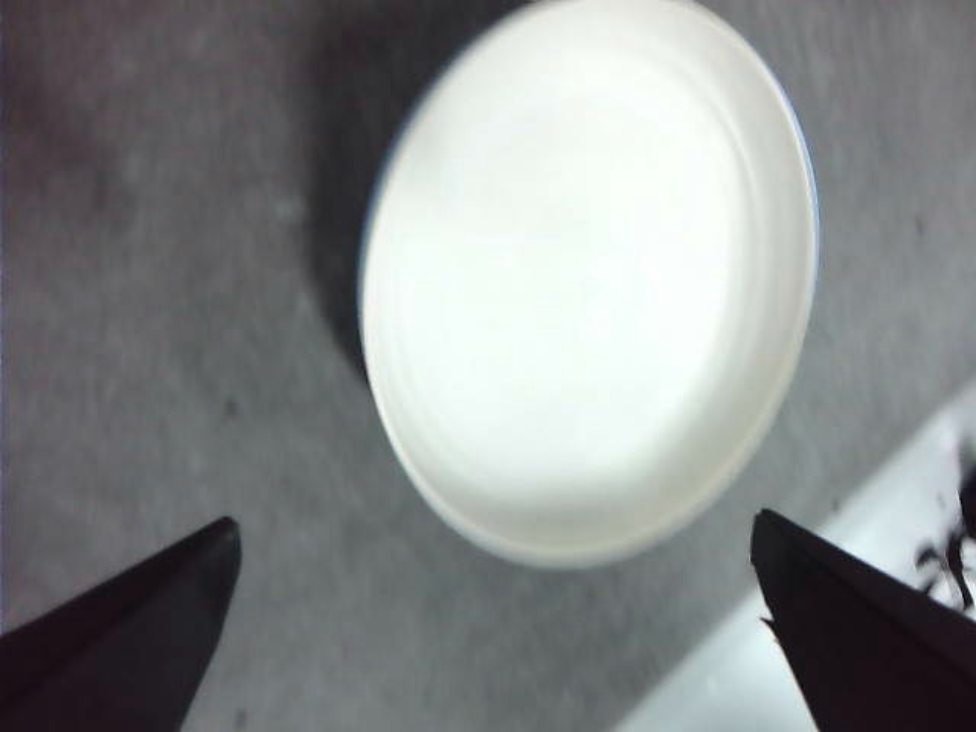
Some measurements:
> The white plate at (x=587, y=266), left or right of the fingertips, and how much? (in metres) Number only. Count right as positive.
0.03
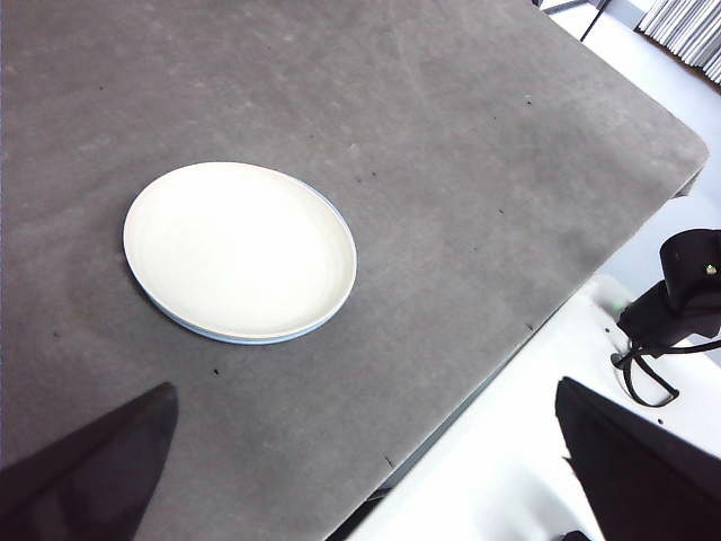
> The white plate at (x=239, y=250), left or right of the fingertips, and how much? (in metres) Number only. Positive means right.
-0.12
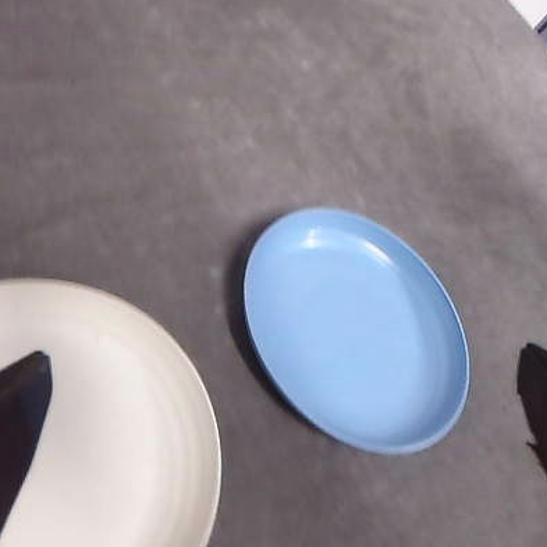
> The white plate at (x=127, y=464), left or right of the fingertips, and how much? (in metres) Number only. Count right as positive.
-0.09
